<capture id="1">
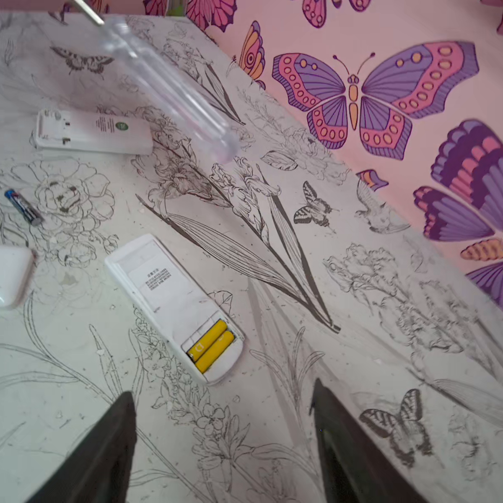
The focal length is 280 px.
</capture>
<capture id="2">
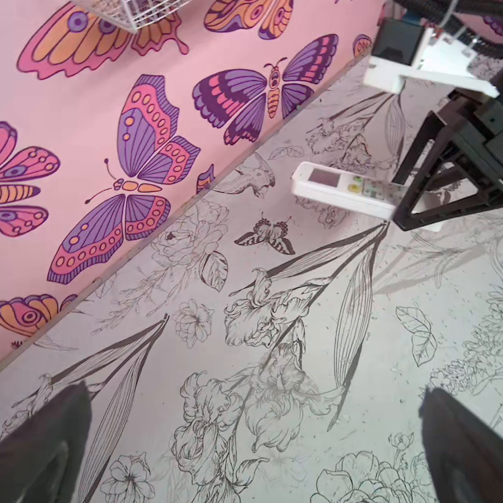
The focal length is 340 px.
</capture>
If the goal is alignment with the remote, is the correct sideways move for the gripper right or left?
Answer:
right
